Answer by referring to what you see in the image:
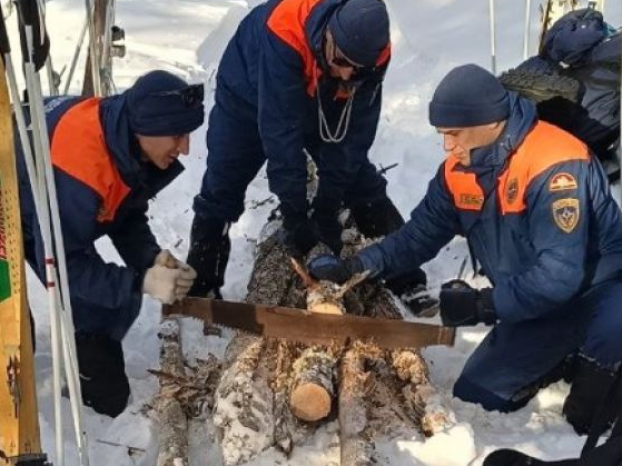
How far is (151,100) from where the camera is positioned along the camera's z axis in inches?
123

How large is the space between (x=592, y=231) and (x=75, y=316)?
2125 millimetres

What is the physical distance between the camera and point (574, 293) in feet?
11.3

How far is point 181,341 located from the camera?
4.10m

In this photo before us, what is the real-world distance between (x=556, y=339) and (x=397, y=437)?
847 mm

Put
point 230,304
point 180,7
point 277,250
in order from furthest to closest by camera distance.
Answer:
point 180,7, point 277,250, point 230,304

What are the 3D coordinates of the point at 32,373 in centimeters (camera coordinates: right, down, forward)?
(-81, 41, 260)

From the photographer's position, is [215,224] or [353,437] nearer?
[353,437]

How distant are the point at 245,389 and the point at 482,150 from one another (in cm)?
131

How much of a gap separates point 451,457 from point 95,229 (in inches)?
61.3

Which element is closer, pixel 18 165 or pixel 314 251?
pixel 18 165

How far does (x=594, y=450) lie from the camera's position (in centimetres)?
266

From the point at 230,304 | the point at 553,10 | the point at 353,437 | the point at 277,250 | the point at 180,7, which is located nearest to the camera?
the point at 353,437

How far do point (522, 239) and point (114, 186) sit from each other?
5.37ft

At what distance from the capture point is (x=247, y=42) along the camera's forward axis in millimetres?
4176

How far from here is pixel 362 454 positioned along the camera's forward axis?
121 inches

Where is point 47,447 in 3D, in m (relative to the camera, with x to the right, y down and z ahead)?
(-0.96, 0.79, 3.27)

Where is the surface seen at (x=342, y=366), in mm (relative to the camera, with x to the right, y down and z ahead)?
(127, 544, 3609)

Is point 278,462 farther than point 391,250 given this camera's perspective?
No

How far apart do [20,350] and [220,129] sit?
2048 millimetres

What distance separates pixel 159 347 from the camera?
163 inches

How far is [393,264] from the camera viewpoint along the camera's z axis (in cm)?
397

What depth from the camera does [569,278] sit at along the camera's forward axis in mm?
3382
